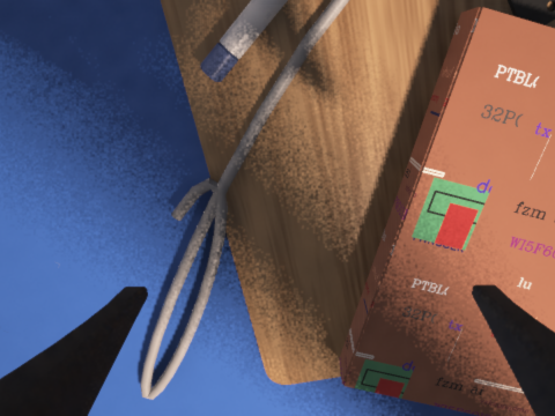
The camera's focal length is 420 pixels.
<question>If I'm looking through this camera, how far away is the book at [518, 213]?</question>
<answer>About 169mm.</answer>
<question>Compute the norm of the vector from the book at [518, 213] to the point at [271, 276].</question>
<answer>About 115mm.</answer>
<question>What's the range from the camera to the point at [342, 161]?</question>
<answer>About 187mm.</answer>
